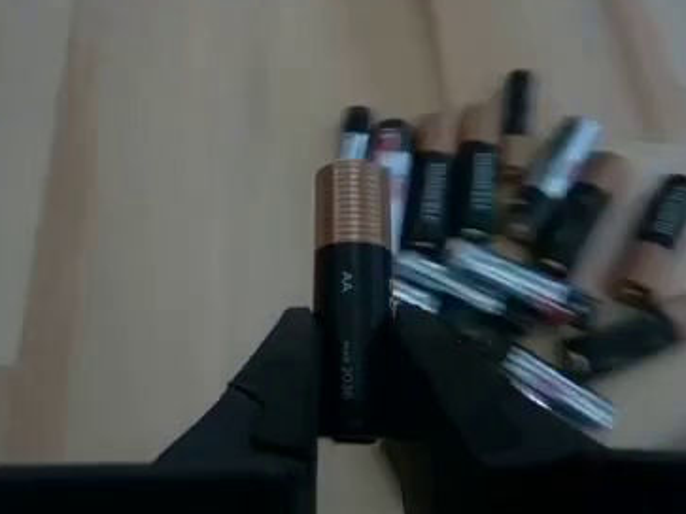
Question: Estimate depth: the surface at (615, 310). Write numbers in words.
Answer: twenty centimetres

Question: Compute the norm of the vector from the surface at (176, 414) to the surface at (53, 161). Write numbers in words.
Answer: nine centimetres

Question: Need depth of the surface at (257, 452) from the camera. Write numbers in words.
Answer: six centimetres

Question: Please tell me the depth of the surface at (14, 448) as seen from the camera. Write numbers in words.
Answer: sixteen centimetres

Question: How far apart, point to point, are the surface at (462, 452) and the surface at (14, 448)? Write numbers in words.
Answer: fourteen centimetres

